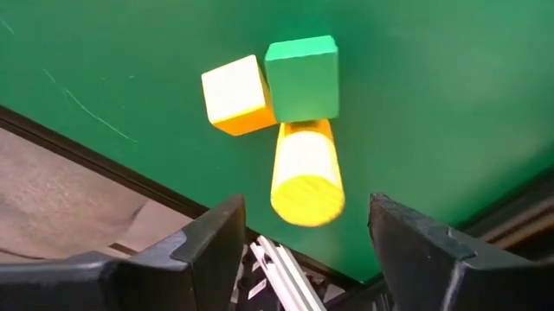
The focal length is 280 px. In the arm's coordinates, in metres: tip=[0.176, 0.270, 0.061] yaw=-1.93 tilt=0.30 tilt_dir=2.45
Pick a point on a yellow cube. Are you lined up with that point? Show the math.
Yellow cube: pixel (235, 95)
Where the gripper would land: (310, 184)
Gap right in the picture: about -0.040 m
Gap up in the picture: about 0.019 m
Picture right, in the arm's axes = (cos(yaw), sin(yaw)) = (cos(-1.93), sin(-1.93)) = (-0.352, -0.936)
Picture up, in the arm's axes = (-sin(yaw), cos(yaw)) = (0.936, -0.352)
Move = gap right * picture right + gap up * picture up = -0.040 * (-0.352, -0.936) + 0.019 * (0.936, -0.352) = (0.032, 0.031) m
New position = tip + move = (0.176, 0.270) + (0.032, 0.031) = (0.208, 0.301) m
Distance to move = sqrt(0.032^2 + 0.031^2) = 0.045 m
Lined up (within 0.02 m)? 0.045 >= 0.02, so no
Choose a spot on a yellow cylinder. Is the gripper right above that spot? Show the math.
Yellow cylinder: pixel (305, 173)
Where the gripper would land: (310, 184)
Gap right in the picture: about -0.003 m
Gap up in the picture: about 0.005 m
Picture right, in the arm's axes = (cos(yaw), sin(yaw)) = (cos(-1.93), sin(-1.93)) = (-0.352, -0.936)
Picture up, in the arm's axes = (-sin(yaw), cos(yaw)) = (0.936, -0.352)
Move = gap right * picture right + gap up * picture up = -0.003 * (-0.352, -0.936) + 0.005 * (0.936, -0.352) = (0.006, 0.001) m
New position = tip + move = (0.176, 0.270) + (0.006, 0.001) = (0.182, 0.271) m
Distance to move = sqrt(0.006^2 + 0.001^2) = 0.006 m
Lined up (within 0.02 m)? 0.006 < 0.02, so yes
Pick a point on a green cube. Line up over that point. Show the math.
Green cube: pixel (301, 78)
Where the gripper would land: (310, 184)
Gap right in the picture: about -0.006 m
Gap up in the picture: about 0.034 m
Picture right, in the arm's axes = (cos(yaw), sin(yaw)) = (cos(-1.93), sin(-1.93)) = (-0.352, -0.936)
Picture up, in the arm's axes = (-sin(yaw), cos(yaw)) = (0.936, -0.352)
Move = gap right * picture right + gap up * picture up = -0.006 * (-0.352, -0.936) + 0.034 * (0.936, -0.352) = (0.034, -0.006) m
New position = tip + move = (0.176, 0.270) + (0.034, -0.006) = (0.210, 0.264) m
Distance to move = sqrt(0.034^2 + (-0.006)^2) = 0.035 m
Lined up already (within 0.02 m)? 0.035 >= 0.02, so no
